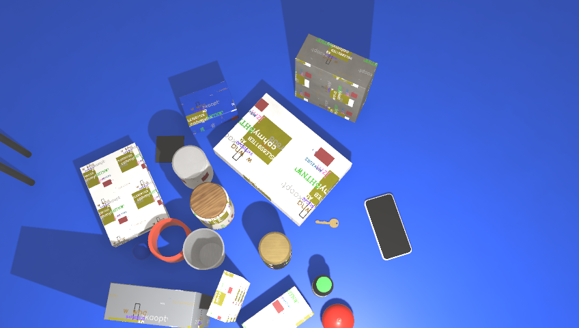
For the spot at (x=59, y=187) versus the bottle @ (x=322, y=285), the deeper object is the spot at (x=59, y=187).
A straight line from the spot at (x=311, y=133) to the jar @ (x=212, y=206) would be 0.3 m long.
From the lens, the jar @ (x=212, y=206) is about 1.1 m away.
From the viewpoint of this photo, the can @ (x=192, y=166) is 1.2 m away.
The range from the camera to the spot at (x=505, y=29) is 1.4 m.
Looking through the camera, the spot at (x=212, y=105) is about 1.3 m away.
